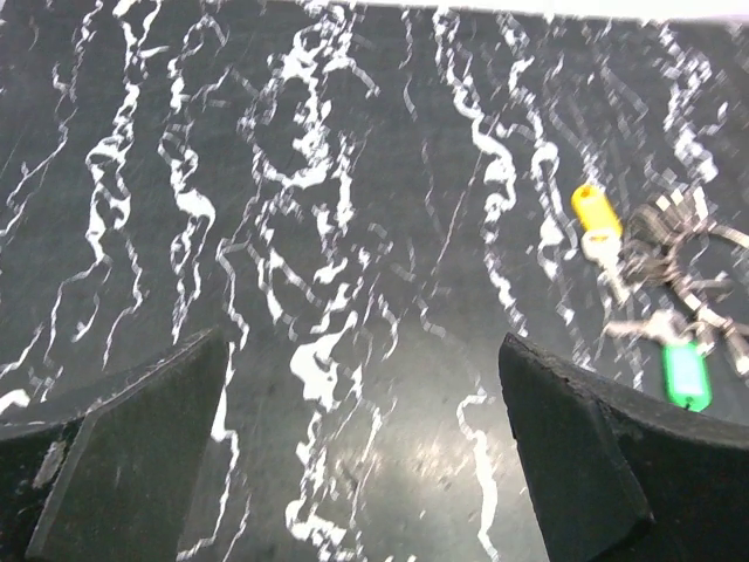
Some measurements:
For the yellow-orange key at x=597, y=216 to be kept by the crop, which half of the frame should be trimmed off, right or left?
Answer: left
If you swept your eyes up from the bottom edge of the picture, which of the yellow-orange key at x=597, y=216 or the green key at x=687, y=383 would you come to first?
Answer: the green key
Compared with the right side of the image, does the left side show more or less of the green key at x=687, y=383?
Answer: less
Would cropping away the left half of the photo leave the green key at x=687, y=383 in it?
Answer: yes
